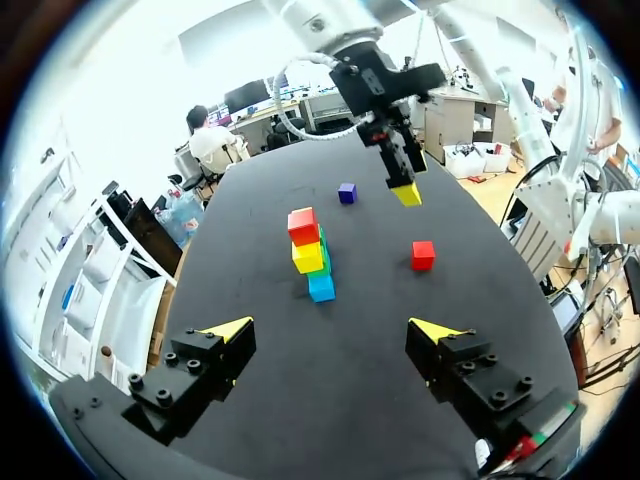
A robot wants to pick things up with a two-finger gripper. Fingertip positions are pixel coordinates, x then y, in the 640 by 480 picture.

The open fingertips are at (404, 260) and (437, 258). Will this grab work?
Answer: Yes

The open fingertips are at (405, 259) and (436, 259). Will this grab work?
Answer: Yes

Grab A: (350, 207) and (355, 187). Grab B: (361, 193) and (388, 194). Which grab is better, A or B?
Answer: A

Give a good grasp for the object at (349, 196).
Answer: [[336, 196], [360, 197]]

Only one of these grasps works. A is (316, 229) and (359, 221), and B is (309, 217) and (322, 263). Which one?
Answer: B

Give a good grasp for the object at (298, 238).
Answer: [[285, 246], [329, 237]]

